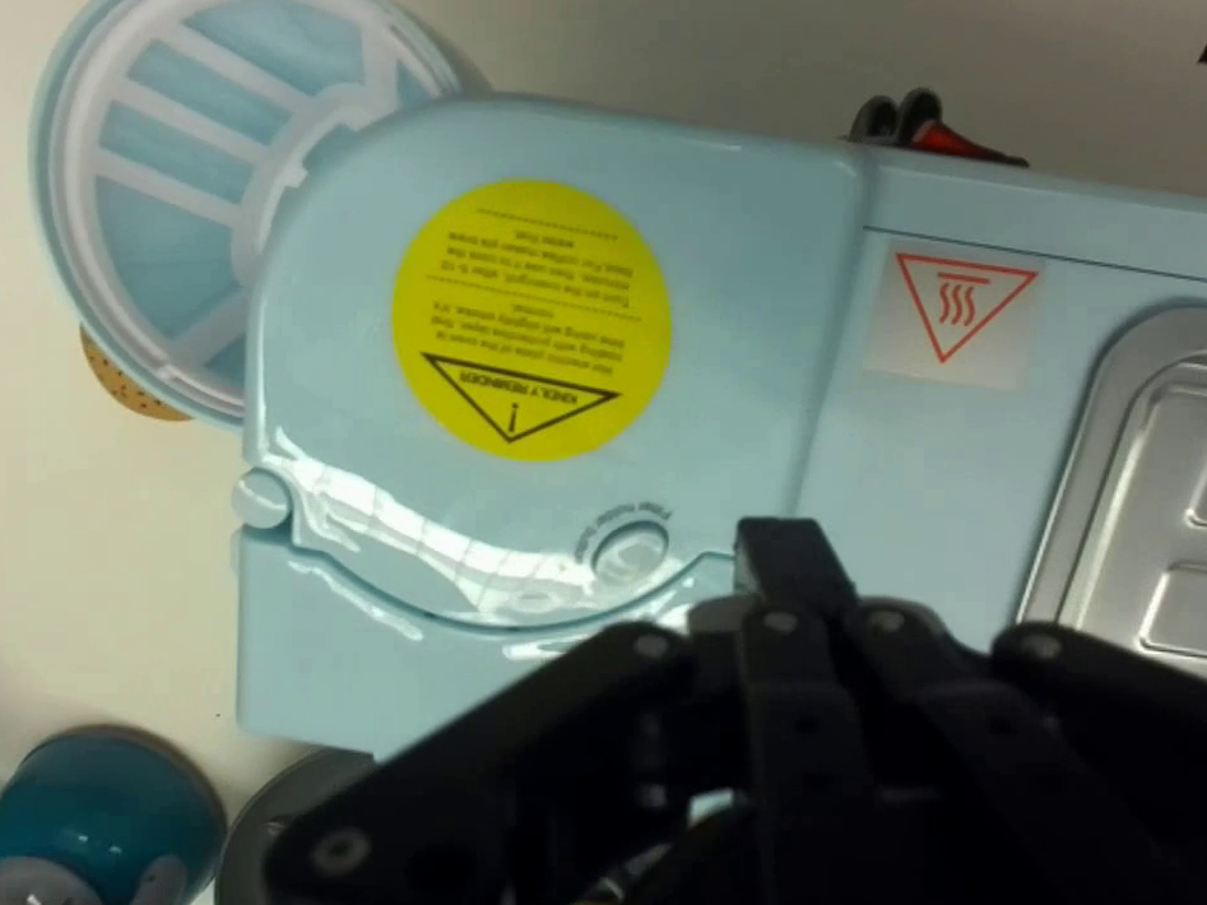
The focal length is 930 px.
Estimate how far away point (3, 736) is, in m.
0.541
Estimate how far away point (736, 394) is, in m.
0.215
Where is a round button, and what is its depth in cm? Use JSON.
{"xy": [628, 556], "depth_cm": 23.1}
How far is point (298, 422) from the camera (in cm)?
22.9
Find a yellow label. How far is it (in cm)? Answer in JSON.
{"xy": [532, 310], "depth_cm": 21.4}
